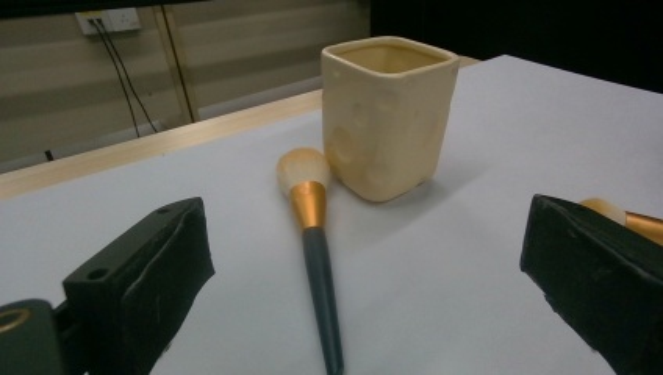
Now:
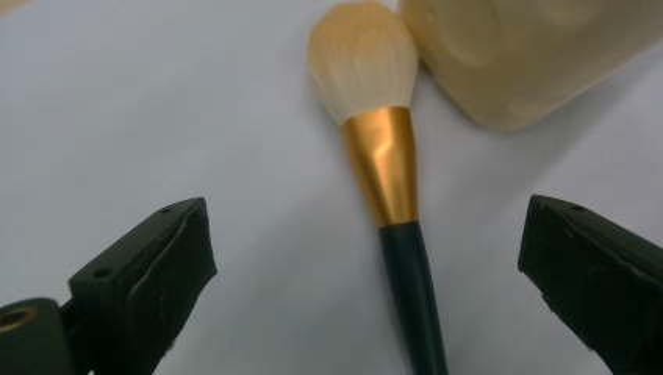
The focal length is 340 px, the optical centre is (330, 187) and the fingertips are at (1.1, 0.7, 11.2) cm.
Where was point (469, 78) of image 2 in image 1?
[352, 170]
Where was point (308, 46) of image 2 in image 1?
[277, 165]
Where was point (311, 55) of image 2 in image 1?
[278, 167]
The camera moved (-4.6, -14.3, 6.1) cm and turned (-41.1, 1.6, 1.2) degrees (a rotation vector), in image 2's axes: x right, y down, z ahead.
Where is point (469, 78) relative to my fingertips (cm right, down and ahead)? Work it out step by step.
In image 1: (352, 170)
Lens distortion: small
Without the rotation = (352, 170) rotated by (41.1, -1.6, -1.2) degrees = (345, -141)
Parallax in y = -141 - 78 = -219 px
Pixels from centre = -141 - 187 = -328 px
Depth = (focal length * move down - pixels from centre * move ahead) / parallax = (340 * (-14.3) - (-328) * 6.1) / (-219) = (-4862 - (-2000.8)) / (-219) = -2861.2 / (-219) = 13.1 cm
Right of the camera = (x - centre x) * depth / focal length = (469 - 330) * 13.1 / 340 = 5.4 cm
Down from the camera = (y - centre y) * depth / focal length = (78 - 187) * 13.1 / 340 = -4.2 cm
Offset = (right, down, depth) - fingertips = (5.4, -4.2, 13.1) - (1.1, 0.7, 11.2) = (4.3, -4.9, 1.9) cm
Between the fingers? no
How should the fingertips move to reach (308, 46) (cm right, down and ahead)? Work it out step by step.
In image 1: (277, 165)
Lens distortion: small
Without the rotation = (277, 165) rotated by (41.1, -1.6, -1.2) degrees = (239, -150)
Parallax in y = -150 - 46 = -196 px
Pixels from centre = -150 - 187 = -337 px
Depth = (focal length * move down - pixels from centre * move ahead) / parallax = (340 * (-14.3) - (-337) * 6.1) / (-196) = (-4862 - (-2055.7)) / (-196) = -2806.3 / (-196) = 14.3 cm
Right of the camera = (x - centre x) * depth / focal length = (308 - 330) * 14.3 / 340 = -0.9 cm
Down from the camera = (y - centre y) * depth / focal length = (46 - 187) * 14.3 / 340 = -5.9 cm
Offset = (right, down, depth) - fingertips = (-0.9, -5.9, 14.3) - (1.1, 0.7, 11.2) = (-2.0, -6.6, 3.1) cm
Between the fingers? no
